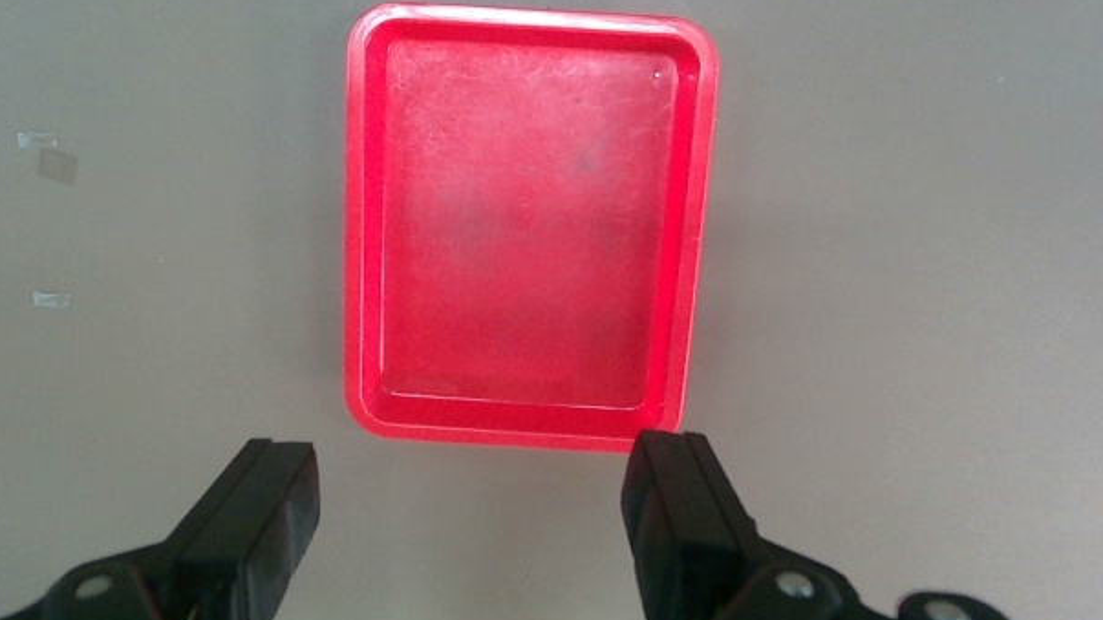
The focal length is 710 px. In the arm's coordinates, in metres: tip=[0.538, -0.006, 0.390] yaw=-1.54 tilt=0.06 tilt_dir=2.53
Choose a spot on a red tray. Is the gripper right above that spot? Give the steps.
Red tray: pixel (529, 225)
Going straight down, the gripper lands at: (522, 218)
Offset right in the image ~ 0.005 m
Offset up in the image ~ -0.006 m
Image right, in the arm's axes = (cos(yaw), sin(yaw)) = (cos(-1.54), sin(-1.54)) = (0.031, -1.000)
Image up, in the arm's axes = (-sin(yaw), cos(yaw)) = (1.000, 0.031)
Move = offset right * image right + offset up * image up = 0.005 * (0.031, -1.000) + (-0.006) * (1.000, 0.031) = (-0.006, -0.005) m
Target = tip + move = (0.538, -0.006) + (-0.006, -0.005) = (0.532, -0.011) m
Length of the move = sqrt((-0.006)**2 + (-0.005)**2) = 0.008 m
Lined up (within 0.02 m)? 0.008 < 0.02, so yes
